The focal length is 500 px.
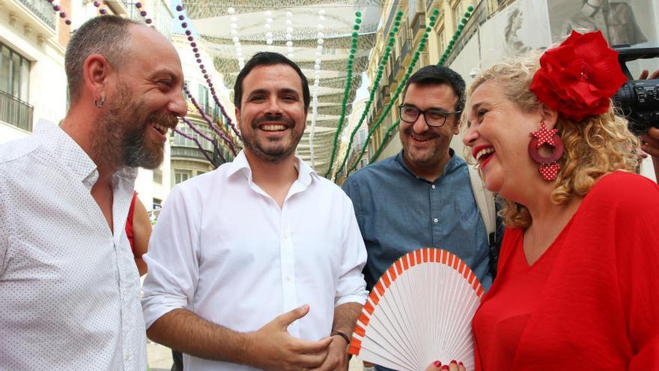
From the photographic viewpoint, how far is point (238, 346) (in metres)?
1.87

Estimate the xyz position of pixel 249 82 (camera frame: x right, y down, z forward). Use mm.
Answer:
(-381, -493, 2393)

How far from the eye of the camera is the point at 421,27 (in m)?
15.7

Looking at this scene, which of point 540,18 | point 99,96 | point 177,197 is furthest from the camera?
point 540,18

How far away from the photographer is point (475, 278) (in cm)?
197

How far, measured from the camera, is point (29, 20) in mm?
14031

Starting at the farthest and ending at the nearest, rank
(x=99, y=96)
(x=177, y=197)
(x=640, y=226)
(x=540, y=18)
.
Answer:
(x=540, y=18), (x=177, y=197), (x=99, y=96), (x=640, y=226)

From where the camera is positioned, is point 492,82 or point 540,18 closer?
point 492,82

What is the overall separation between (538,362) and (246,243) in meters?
1.16

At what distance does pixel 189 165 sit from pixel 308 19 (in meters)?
33.2

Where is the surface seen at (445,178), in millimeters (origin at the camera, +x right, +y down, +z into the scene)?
(648, -42, 2807)

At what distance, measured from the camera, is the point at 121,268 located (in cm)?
156

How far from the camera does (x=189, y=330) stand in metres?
1.90

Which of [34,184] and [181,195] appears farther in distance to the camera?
[181,195]

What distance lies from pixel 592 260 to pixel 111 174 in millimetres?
1573

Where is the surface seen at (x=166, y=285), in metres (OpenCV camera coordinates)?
(-0.64, 0.39, 1.97)

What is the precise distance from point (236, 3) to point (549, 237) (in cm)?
715

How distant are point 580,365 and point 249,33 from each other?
786cm

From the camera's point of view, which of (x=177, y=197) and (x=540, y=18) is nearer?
(x=177, y=197)

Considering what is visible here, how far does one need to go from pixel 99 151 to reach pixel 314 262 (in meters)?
0.95

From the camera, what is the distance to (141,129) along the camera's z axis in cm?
175

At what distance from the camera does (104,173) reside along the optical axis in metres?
1.73

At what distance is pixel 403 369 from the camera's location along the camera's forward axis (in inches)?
70.7
